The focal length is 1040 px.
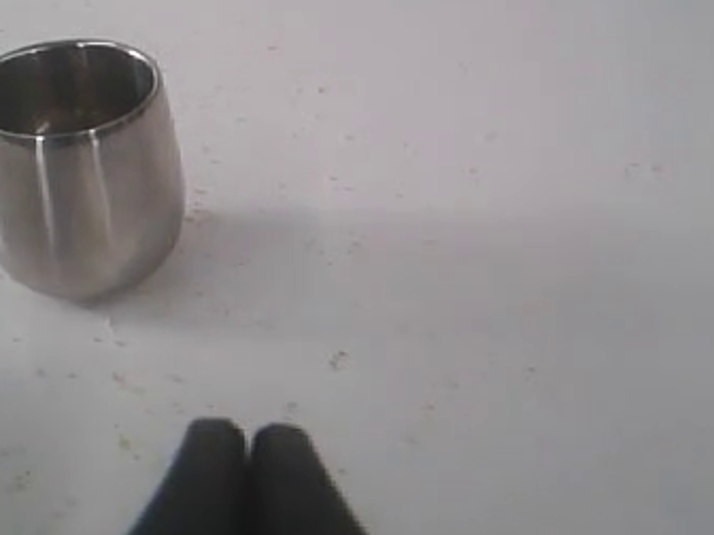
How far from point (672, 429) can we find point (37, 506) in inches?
7.77

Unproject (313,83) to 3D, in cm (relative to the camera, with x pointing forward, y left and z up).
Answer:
(51.0, 2.1, 9.0)

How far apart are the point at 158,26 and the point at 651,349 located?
32.1cm

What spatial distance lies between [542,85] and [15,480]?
30.8cm

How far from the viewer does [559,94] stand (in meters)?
0.50

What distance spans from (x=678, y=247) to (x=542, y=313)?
0.07 metres

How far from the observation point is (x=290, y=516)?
0.312ft

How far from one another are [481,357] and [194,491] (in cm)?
27.4

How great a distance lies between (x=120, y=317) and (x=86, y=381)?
0.03m

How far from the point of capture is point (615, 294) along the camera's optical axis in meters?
0.39

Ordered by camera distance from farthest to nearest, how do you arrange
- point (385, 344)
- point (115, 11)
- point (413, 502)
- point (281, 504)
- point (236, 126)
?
point (115, 11) → point (236, 126) → point (385, 344) → point (413, 502) → point (281, 504)

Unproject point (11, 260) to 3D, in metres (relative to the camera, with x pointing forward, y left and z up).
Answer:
(0.367, 0.124, 0.002)

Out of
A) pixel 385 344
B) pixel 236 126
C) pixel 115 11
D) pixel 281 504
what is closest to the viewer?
pixel 281 504

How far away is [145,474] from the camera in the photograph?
32.5 centimetres

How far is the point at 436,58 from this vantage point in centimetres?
52.7

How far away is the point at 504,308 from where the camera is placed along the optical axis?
38.5cm

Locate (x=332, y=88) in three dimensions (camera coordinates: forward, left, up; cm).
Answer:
(50.6, 1.2, 8.7)

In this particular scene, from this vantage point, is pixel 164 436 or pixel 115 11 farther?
pixel 115 11

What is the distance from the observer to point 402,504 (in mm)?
318

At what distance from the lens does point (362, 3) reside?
0.58 metres

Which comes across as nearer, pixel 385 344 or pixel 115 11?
pixel 385 344

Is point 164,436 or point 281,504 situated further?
point 164,436

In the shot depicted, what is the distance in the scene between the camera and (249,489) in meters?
0.10
